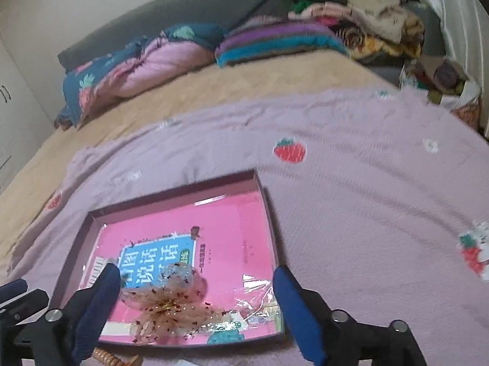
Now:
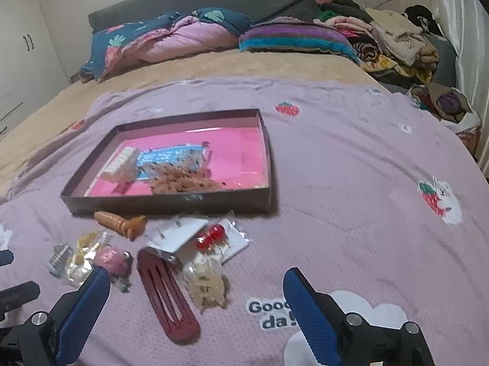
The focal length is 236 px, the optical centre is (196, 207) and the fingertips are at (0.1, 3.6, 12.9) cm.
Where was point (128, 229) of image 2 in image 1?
out of view
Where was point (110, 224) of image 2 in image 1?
[104, 363]
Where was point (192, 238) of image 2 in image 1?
out of view
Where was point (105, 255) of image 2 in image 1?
out of view
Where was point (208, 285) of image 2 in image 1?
out of view
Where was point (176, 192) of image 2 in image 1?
[167, 332]
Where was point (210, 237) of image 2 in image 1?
out of view
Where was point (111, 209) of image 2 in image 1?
[102, 346]
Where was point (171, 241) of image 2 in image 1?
out of view
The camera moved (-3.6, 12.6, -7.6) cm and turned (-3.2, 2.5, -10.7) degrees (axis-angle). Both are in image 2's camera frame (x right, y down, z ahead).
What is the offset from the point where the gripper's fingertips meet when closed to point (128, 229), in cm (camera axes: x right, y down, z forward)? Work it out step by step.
Match in image 1: out of view, so can't triangulate
Depth by eye: about 28.2 cm
Right of the camera: about -8.4 cm
Down from the camera: about 2.7 cm
Offset = (right, down, depth) - fingertips = (-8.4, 2.7, 28.2) - (0.1, 3.6, 12.9) = (-8.5, -0.9, 15.3) cm
Would the fingertips close on that exact spot? no
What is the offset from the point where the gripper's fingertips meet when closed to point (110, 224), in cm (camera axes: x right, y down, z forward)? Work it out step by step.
Match in image 1: (104, 363)
Lens distortion: too large to triangulate
Depth by eye: about 29.8 cm
Right of the camera: about -11.5 cm
Down from the camera: about 2.4 cm
Offset = (right, down, depth) - fingertips = (-11.5, 2.4, 29.8) - (0.1, 3.6, 12.9) = (-11.6, -1.2, 16.9) cm
Would the fingertips close on that exact spot? no
